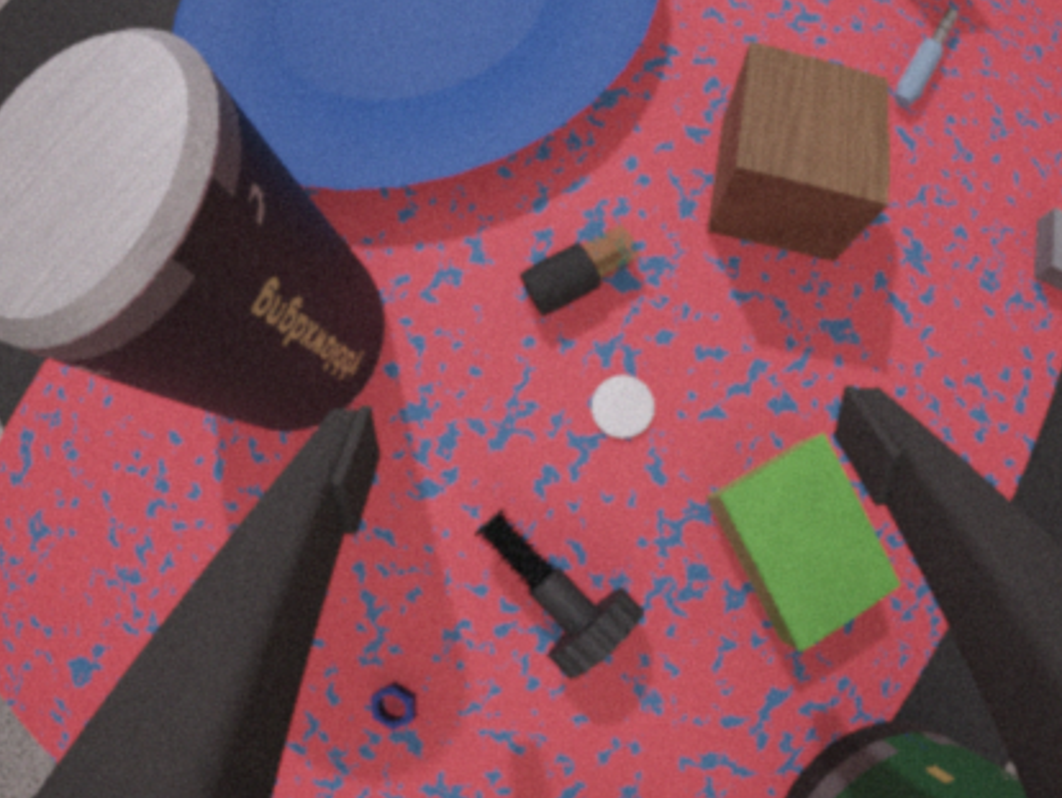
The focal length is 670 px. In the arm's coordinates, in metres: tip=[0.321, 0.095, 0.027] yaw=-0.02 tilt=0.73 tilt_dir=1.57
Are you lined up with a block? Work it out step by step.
Block: at (804, 542)
Spot straight below the gripper: (594, 460)
Error right in the image ≈ 0.058 m
Error up in the image ≈ -0.029 m
Image right, in the arm's axes = (cos(yaw), sin(yaw)) = (cos(-0.02), sin(-0.02)) = (1.000, -0.020)
Image up, in the arm's axes = (-sin(yaw), cos(yaw)) = (0.020, 1.000)
Move = error right * image right + error up * image up = 0.058 * (1.000, -0.020) + (-0.029) * (0.020, 1.000) = (0.057, -0.030) m
Goal = tip + move = (0.321, 0.095) + (0.057, -0.030) = (0.378, 0.065) m
Distance to move = sqrt(0.057^2 + (-0.030)^2) = 0.064 m
Lined up (within 0.02 m)? 0.064 >= 0.02, so no
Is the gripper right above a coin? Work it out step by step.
Coin: at (622, 406)
Spot straight below the gripper: (594, 460)
Error right in the image ≈ 0.010 m
Error up in the image ≈ 0.015 m
Image right, in the arm's axes = (cos(yaw), sin(yaw)) = (cos(-0.02), sin(-0.02)) = (1.000, -0.020)
Image up, in the arm's axes = (-sin(yaw), cos(yaw)) = (0.020, 1.000)
Move = error right * image right + error up * image up = 0.010 * (1.000, -0.020) + 0.015 * (0.020, 1.000) = (0.010, 0.015) m
Goal = tip + move = (0.321, 0.095) + (0.010, 0.015) = (0.331, 0.110) m
Distance to move = sqrt(0.010^2 + 0.015^2) = 0.018 m
Lined up (within 0.02 m)? 0.018 < 0.02, so yes
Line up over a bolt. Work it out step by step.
Bolt: at (565, 601)
Spot straight below the gripper: (594, 460)
Error right in the image ≈ -0.009 m
Error up in the image ≈ -0.040 m
Image right, in the arm's axes = (cos(yaw), sin(yaw)) = (cos(-0.02), sin(-0.02)) = (1.000, -0.020)
Image up, in the arm's axes = (-sin(yaw), cos(yaw)) = (0.020, 1.000)
Move = error right * image right + error up * image up = -0.009 * (1.000, -0.020) + (-0.040) * (0.020, 1.000) = (-0.010, -0.040) m
Goal = tip + move = (0.321, 0.095) + (-0.010, -0.040) = (0.311, 0.055) m
Distance to move = sqrt((-0.010)^2 + (-0.040)^2) = 0.041 m
Lined up before moving (within 0.02 m)? 0.041 >= 0.02, so no
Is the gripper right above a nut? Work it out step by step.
Nut: at (383, 714)
Spot straight below the gripper: (594, 460)
Error right in the image ≈ -0.065 m
Error up in the image ≈ -0.079 m
Image right, in the arm's axes = (cos(yaw), sin(yaw)) = (cos(-0.02), sin(-0.02)) = (1.000, -0.020)
Image up, in the arm's axes = (-sin(yaw), cos(yaw)) = (0.020, 1.000)
Move = error right * image right + error up * image up = -0.065 * (1.000, -0.020) + (-0.079) * (0.020, 1.000) = (-0.067, -0.078) m
Goal = tip + move = (0.321, 0.095) + (-0.067, -0.078) = (0.254, 0.017) m
Distance to move = sqrt((-0.067)^2 + (-0.078)^2) = 0.103 m
Lined up (within 0.02 m)? 0.103 >= 0.02, so no
